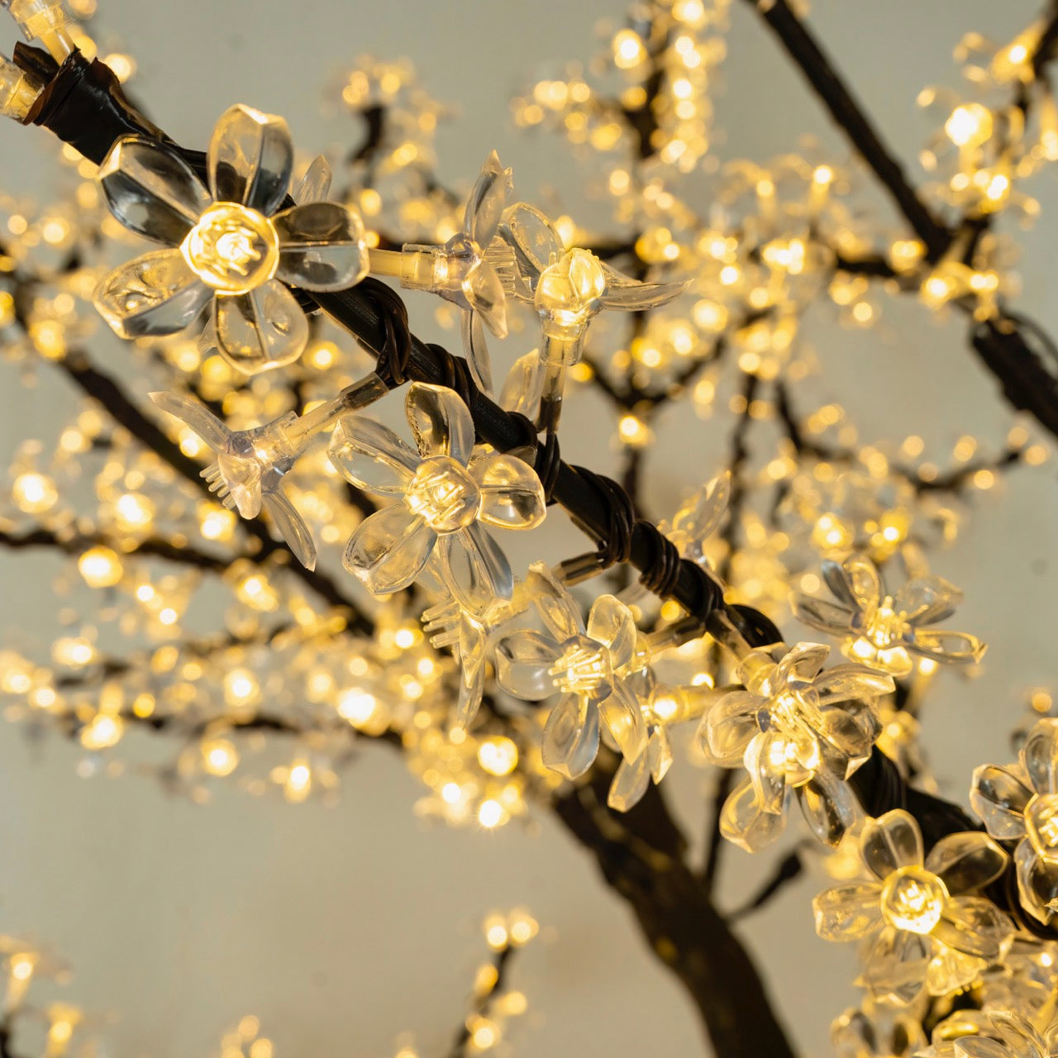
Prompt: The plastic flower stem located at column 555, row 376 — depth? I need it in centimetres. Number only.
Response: 24.2

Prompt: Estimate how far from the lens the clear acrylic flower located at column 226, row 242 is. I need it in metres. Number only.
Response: 0.182

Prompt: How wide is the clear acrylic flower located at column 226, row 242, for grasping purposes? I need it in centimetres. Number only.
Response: 3.5

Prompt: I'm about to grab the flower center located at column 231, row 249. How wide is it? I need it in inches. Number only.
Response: 0.5

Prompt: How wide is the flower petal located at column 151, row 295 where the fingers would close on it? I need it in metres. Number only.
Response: 0.011

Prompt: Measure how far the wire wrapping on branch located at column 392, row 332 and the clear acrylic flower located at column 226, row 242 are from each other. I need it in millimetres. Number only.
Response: 30

